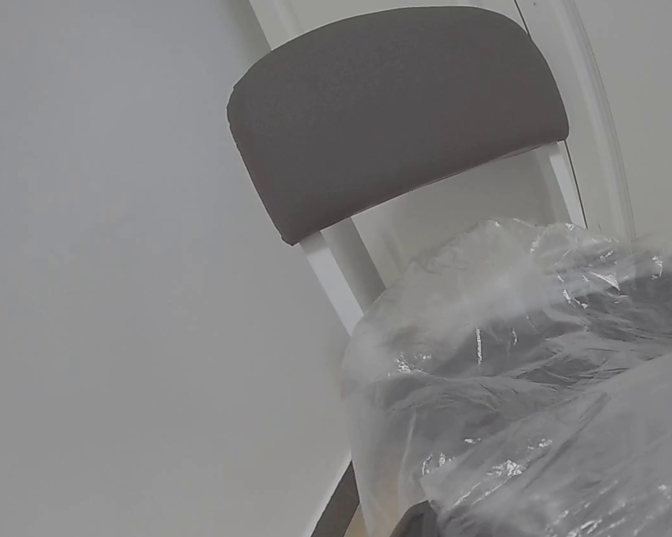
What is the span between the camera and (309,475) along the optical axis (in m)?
0.650

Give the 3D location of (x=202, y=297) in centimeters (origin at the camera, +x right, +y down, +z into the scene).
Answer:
(-25.2, 4.6, 63.4)

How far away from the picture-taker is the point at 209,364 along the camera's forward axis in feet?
1.968

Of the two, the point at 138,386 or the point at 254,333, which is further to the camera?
the point at 254,333

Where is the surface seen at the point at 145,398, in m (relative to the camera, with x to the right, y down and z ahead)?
(-0.317, 0.189, 0.499)

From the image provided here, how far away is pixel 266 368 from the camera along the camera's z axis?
0.684 m

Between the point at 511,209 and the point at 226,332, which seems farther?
the point at 226,332

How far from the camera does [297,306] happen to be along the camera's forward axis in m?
0.800

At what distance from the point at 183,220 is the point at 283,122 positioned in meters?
0.412

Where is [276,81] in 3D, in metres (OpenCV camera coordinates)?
(-0.065, -0.181, 0.320)

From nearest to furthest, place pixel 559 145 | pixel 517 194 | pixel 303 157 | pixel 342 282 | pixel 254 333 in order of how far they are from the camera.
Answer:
pixel 303 157 < pixel 342 282 < pixel 559 145 < pixel 517 194 < pixel 254 333

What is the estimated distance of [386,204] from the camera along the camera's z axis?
0.604 meters

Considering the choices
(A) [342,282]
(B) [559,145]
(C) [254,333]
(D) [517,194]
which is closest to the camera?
(A) [342,282]

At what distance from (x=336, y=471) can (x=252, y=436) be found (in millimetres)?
242

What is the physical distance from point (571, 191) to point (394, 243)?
327 millimetres

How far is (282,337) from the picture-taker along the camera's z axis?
74.0 cm

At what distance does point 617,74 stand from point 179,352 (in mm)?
799

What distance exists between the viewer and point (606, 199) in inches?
15.54

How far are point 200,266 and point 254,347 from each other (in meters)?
0.191

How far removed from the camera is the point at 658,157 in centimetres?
32.8

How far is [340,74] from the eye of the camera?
324mm

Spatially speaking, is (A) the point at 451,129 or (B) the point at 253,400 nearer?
(A) the point at 451,129

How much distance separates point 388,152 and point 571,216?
0.272m
